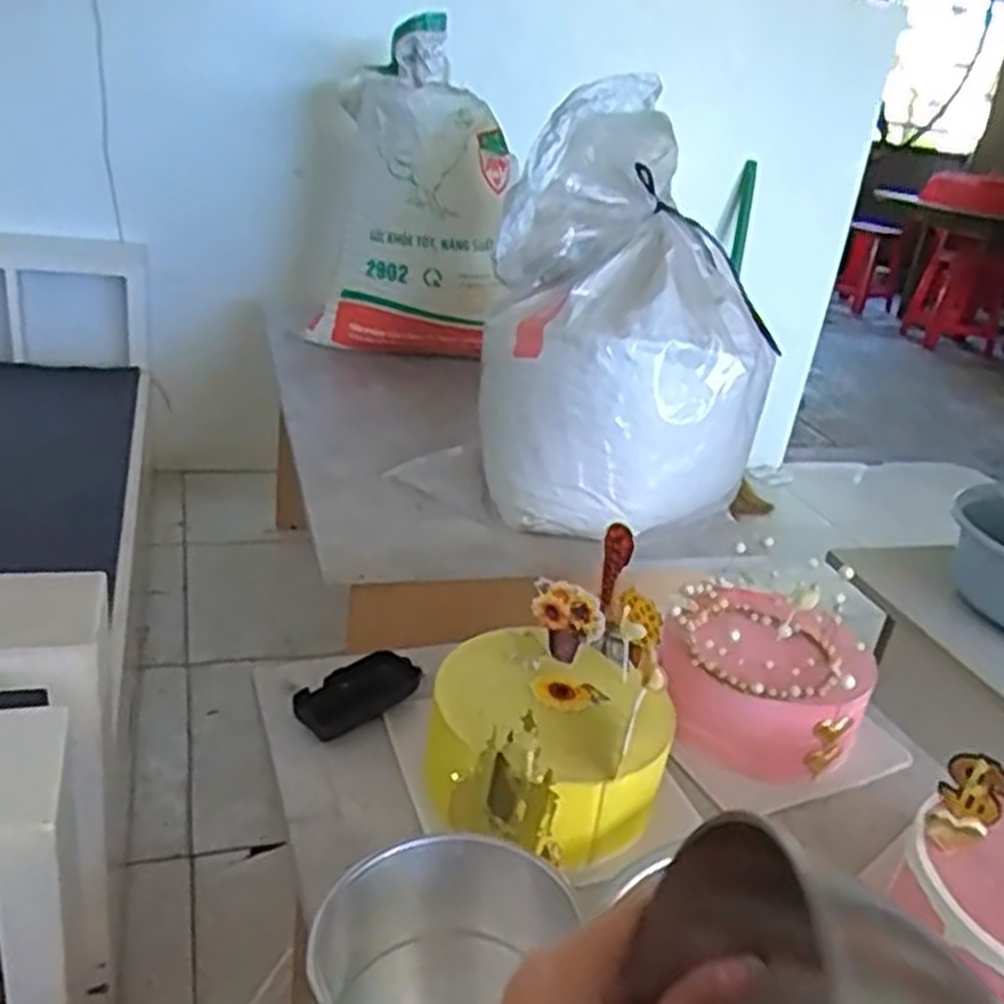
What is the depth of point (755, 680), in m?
0.722
